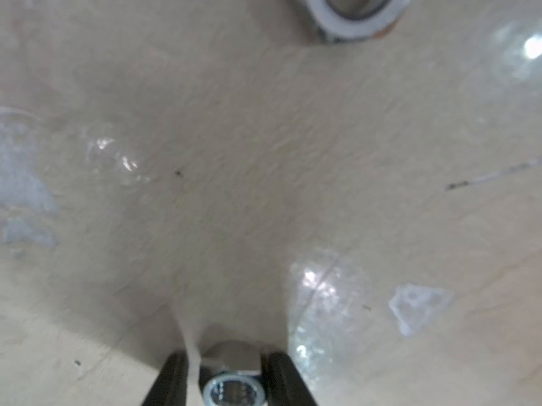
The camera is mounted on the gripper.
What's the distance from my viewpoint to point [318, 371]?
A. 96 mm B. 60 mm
A
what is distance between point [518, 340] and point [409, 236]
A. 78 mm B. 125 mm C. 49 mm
C
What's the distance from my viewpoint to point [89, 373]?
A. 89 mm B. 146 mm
A
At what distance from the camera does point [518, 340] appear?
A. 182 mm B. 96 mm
B
